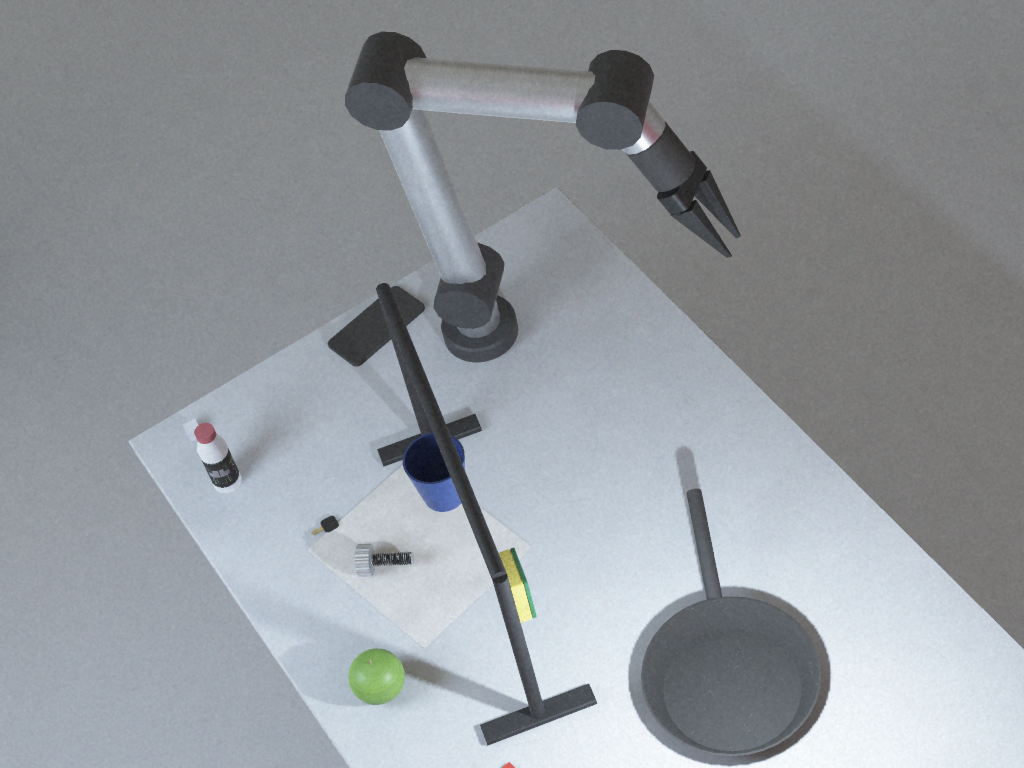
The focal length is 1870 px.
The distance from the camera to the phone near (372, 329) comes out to 301 cm.
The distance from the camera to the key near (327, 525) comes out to 279 cm.
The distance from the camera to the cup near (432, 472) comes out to 248 cm.
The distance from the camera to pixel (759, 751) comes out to 243 cm.
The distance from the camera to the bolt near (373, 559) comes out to 271 cm.
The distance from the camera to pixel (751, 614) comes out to 258 cm.
